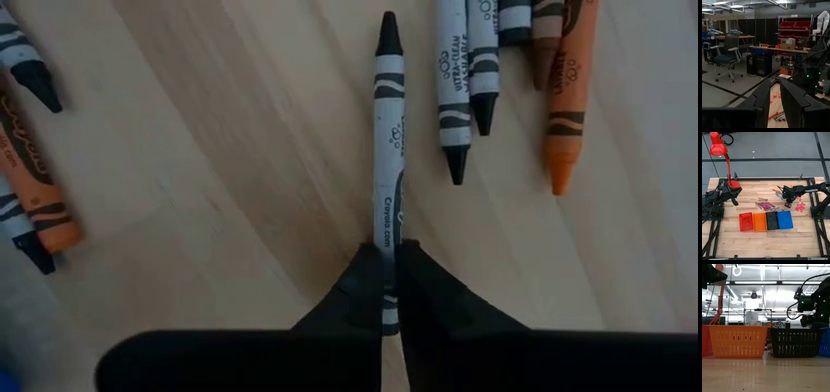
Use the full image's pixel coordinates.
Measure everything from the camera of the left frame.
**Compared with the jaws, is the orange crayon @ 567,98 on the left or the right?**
From what I can see, right.

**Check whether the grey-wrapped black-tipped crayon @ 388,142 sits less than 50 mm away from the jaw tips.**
yes

